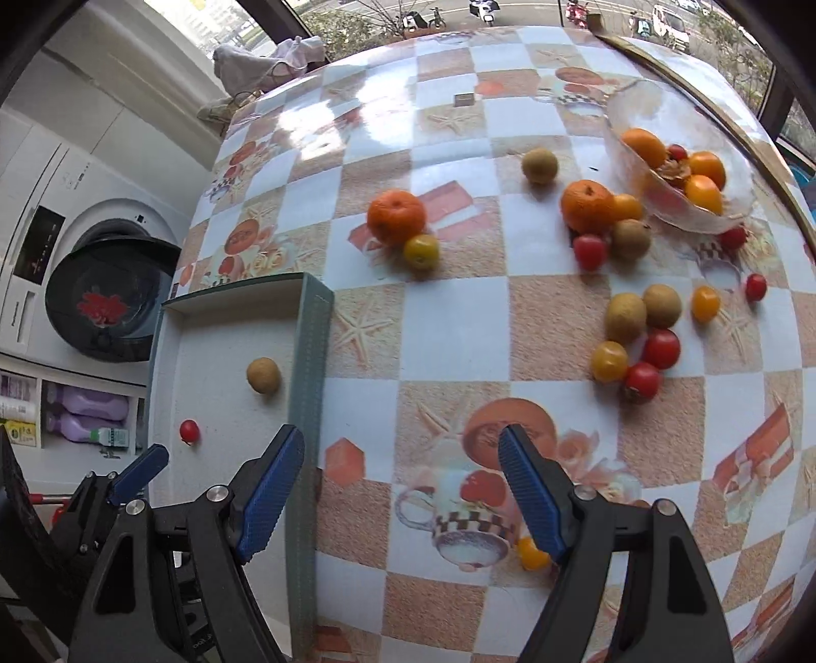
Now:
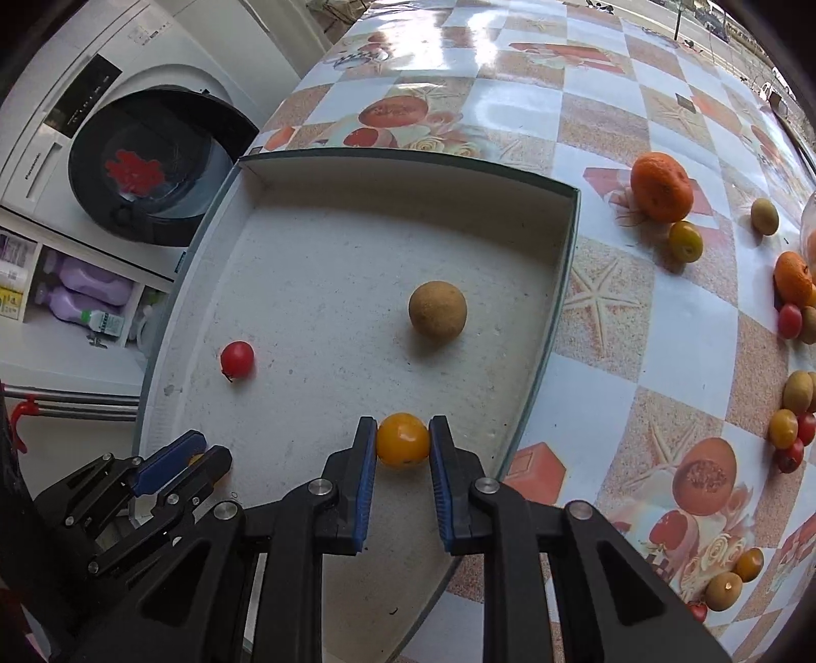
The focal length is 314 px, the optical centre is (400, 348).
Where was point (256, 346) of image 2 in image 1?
[198, 420]
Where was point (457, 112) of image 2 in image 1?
[274, 224]
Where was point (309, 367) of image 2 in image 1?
[223, 425]
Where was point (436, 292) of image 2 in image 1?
[253, 366]
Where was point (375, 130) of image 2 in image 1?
[232, 257]
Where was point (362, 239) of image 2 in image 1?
[233, 341]
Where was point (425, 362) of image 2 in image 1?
[270, 406]
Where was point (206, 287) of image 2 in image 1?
[166, 392]
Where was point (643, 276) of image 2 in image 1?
[394, 297]
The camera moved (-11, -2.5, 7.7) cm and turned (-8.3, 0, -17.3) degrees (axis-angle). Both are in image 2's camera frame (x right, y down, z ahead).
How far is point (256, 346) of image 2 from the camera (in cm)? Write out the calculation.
Match in image 1: (198, 420)
Lens distortion: too large to triangulate
Depth by eye ≈ 16.9 cm
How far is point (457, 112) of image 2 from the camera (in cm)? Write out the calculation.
Match in image 1: (274, 224)
Lens distortion: too large to triangulate
Depth by eye ≈ 16.3 cm
